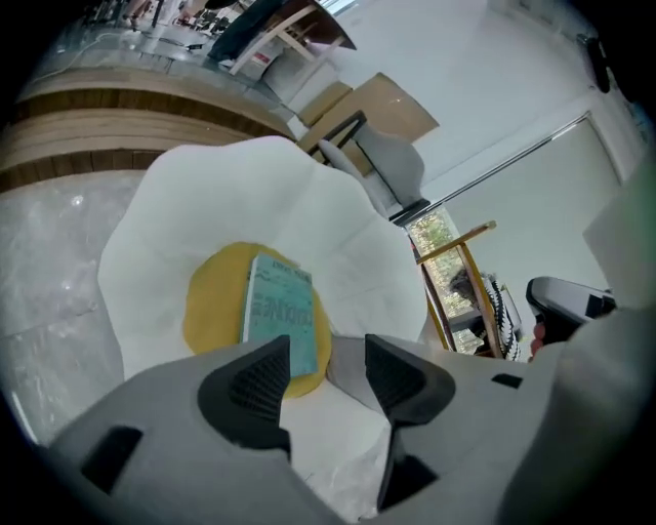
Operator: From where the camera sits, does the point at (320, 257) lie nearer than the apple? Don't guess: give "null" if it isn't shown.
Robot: null
Operator: Let me know the depth of the point at (399, 294). (Unit: cm)
Robot: approx. 47.7 centimetres
Operator: The point at (402, 268) is further than the book near (279, 312) by how much? (Unit: cm)
Don't guess: give "null" if it isn't shown.
Robot: approx. 19.5 centimetres
